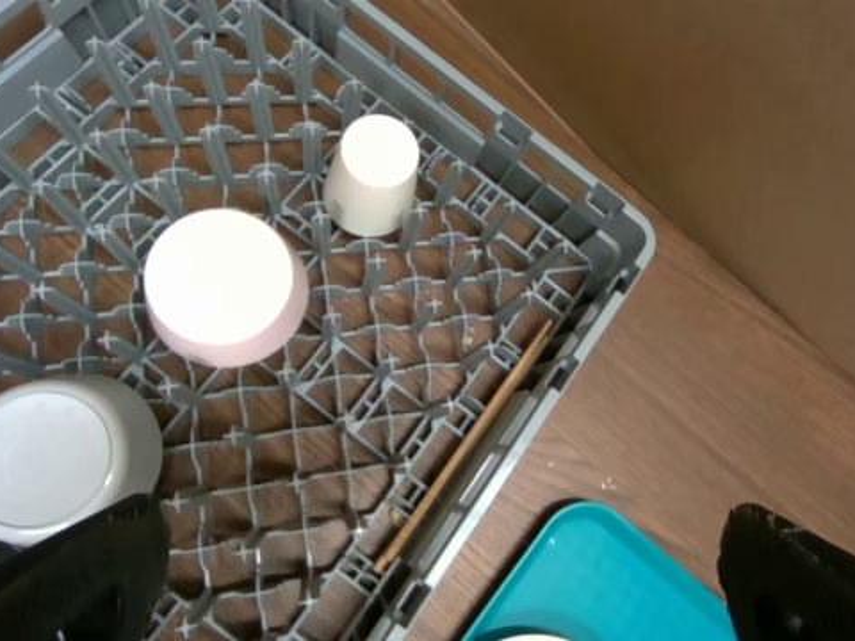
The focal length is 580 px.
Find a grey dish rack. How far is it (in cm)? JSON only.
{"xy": [170, 105], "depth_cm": 47.9}
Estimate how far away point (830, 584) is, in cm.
7.0
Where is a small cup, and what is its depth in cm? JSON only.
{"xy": [371, 177], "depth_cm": 41.8}
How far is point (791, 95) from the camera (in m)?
0.414
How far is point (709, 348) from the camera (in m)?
0.577
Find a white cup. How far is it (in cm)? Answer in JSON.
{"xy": [225, 273], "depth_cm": 40.1}
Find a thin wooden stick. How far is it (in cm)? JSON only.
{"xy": [529, 355], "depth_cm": 50.8}
